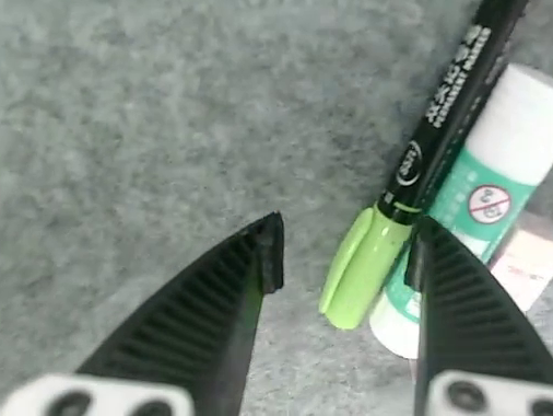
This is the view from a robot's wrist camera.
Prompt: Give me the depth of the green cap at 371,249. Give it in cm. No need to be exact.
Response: 13 centimetres

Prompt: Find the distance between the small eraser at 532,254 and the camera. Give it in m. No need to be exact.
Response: 0.13 metres

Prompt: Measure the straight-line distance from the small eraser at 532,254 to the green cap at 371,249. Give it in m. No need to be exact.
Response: 0.04 metres

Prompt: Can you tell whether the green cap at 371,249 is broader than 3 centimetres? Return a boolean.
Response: False

